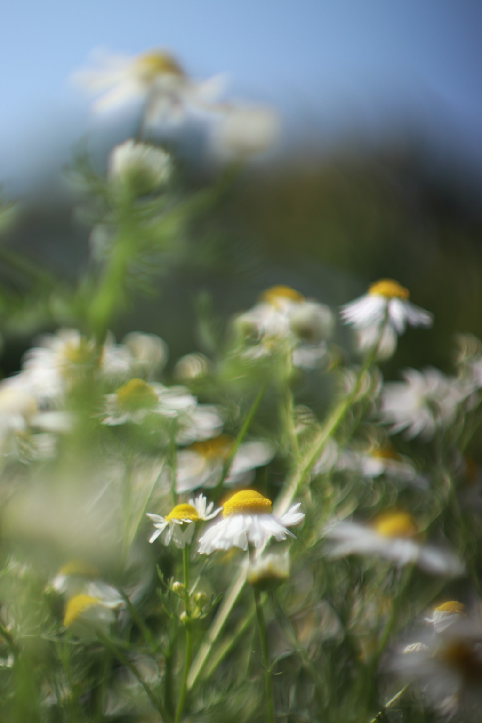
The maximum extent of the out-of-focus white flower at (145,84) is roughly 1 inch.
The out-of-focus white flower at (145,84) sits 6 inches from the camera.
